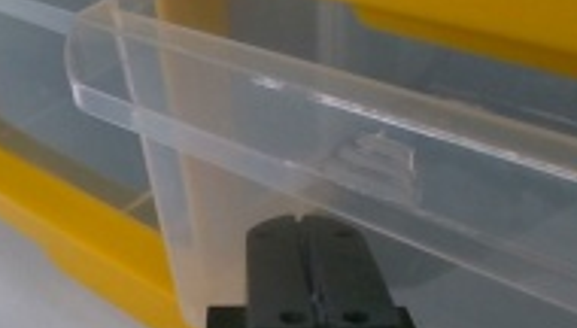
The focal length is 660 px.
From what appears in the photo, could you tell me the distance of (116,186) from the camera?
190 millimetres

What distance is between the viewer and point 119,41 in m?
0.096

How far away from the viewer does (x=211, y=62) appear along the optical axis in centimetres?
9.1

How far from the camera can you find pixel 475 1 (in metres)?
0.088

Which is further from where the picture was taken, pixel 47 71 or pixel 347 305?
pixel 47 71

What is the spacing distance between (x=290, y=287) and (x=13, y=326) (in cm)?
13.8

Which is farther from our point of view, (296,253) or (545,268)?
(296,253)

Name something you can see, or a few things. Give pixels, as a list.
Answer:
- clear drawer [514,214]

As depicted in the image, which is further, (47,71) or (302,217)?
(47,71)

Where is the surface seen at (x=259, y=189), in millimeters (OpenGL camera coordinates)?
(-5, -4, -110)

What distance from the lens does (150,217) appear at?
0.185 m

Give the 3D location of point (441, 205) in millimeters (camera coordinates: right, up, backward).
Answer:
(18, -5, -79)

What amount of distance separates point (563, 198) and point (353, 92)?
26mm

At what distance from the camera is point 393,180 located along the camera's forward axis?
82mm

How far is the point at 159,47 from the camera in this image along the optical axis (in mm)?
93

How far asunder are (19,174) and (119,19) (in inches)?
5.29

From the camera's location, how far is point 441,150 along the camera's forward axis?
7.6cm

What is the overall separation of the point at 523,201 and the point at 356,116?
0.84 inches
